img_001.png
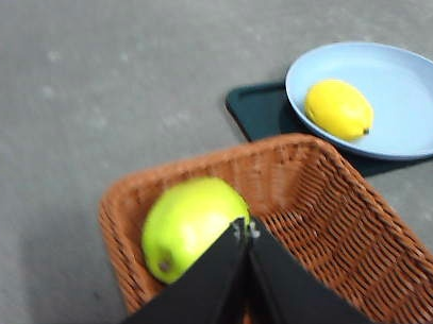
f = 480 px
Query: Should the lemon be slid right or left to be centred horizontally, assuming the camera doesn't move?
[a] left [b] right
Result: [a] left
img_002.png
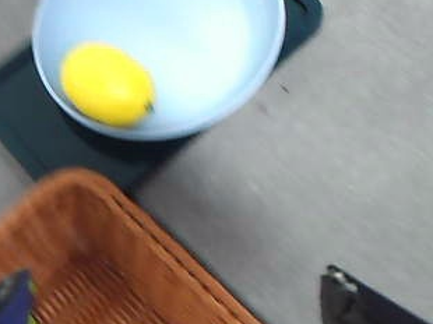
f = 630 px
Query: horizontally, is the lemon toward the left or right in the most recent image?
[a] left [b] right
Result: [a] left
